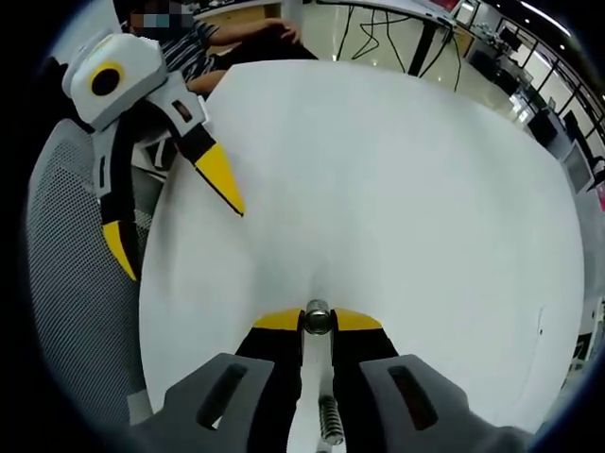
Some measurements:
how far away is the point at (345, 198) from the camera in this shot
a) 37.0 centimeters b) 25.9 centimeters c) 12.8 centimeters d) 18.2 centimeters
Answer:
d
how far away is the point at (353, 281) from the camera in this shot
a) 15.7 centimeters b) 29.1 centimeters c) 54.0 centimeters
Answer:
a
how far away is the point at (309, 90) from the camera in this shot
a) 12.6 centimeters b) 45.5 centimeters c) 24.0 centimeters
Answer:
c
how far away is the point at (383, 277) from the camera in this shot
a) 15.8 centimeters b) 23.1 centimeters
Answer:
a
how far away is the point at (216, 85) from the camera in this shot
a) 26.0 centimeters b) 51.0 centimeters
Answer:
a
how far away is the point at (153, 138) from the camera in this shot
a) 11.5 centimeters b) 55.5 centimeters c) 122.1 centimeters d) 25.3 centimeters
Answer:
a
